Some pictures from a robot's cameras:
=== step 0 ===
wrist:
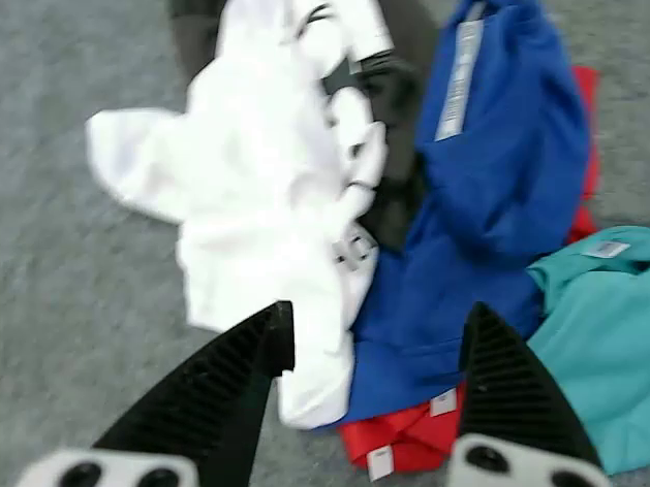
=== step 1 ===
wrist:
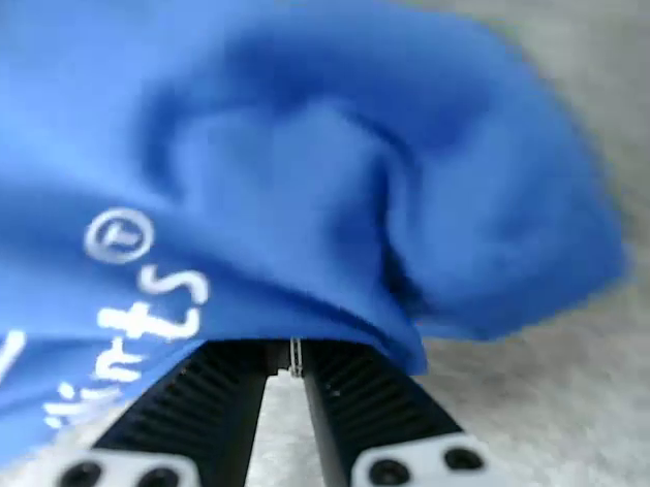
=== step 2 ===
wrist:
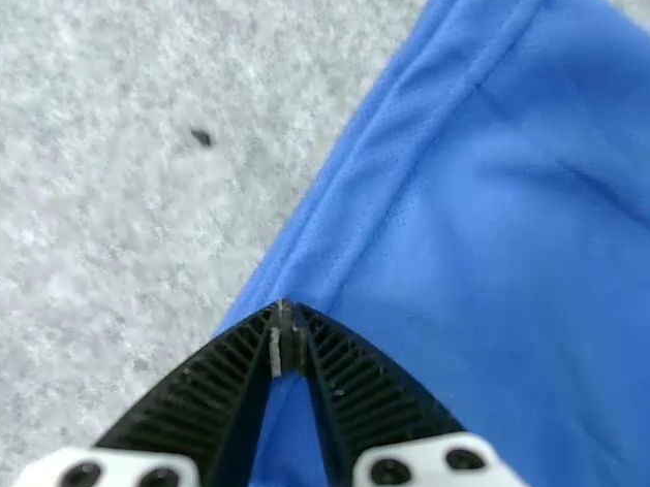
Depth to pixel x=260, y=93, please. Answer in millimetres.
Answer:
126 millimetres
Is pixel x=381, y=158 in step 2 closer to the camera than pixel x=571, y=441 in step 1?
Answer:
Yes
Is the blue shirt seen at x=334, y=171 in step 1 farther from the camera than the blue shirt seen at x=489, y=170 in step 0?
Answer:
No
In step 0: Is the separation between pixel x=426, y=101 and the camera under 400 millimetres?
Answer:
Yes
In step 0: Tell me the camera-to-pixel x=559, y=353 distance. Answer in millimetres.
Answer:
258 millimetres
